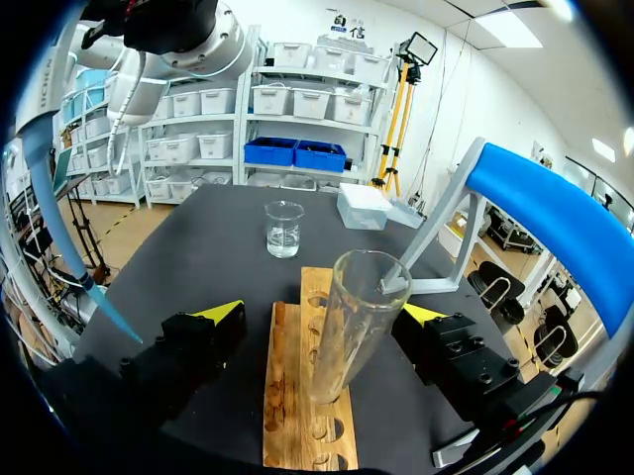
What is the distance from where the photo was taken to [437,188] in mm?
2436

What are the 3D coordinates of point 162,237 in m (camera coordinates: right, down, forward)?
(-0.331, 0.012, 0.346)

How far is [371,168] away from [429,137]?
104.6 centimetres

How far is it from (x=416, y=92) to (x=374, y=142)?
2.754ft

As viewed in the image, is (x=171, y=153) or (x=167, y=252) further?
(x=171, y=153)

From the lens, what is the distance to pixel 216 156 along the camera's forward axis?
1.630 meters

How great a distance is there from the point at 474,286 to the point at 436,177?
6.069 feet

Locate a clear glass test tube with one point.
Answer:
[356, 327]

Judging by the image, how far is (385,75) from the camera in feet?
4.254

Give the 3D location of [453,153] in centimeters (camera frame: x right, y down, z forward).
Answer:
(170.9, -100.2, 218.2)

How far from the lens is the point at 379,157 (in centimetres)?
168.3

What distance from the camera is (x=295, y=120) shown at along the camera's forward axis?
4.801 ft

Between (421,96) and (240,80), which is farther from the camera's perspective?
(421,96)

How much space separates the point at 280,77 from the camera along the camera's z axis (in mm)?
1577

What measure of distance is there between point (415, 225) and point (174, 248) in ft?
1.821

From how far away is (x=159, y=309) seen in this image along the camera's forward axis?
0.217 metres

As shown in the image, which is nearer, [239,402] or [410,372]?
[239,402]

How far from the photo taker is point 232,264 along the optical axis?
1.075 ft
